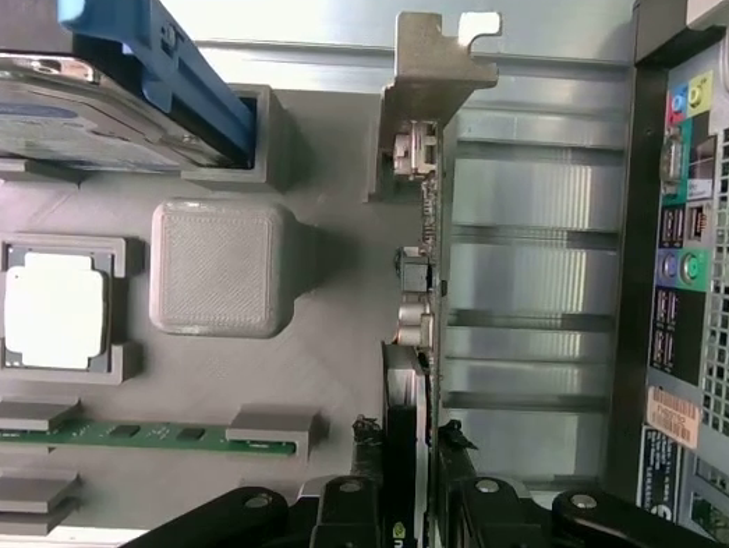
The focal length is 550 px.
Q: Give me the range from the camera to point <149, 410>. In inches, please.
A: About 10.2 inches
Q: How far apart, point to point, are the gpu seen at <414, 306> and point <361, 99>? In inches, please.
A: About 5.2 inches
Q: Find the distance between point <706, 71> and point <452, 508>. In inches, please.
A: About 7.8 inches
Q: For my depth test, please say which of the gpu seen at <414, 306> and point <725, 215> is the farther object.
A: Point <725, 215>
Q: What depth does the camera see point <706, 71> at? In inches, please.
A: About 8.2 inches
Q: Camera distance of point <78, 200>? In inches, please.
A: About 10.0 inches
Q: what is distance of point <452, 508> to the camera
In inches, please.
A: About 4.3 inches
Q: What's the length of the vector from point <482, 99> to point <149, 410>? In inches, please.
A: About 8.4 inches
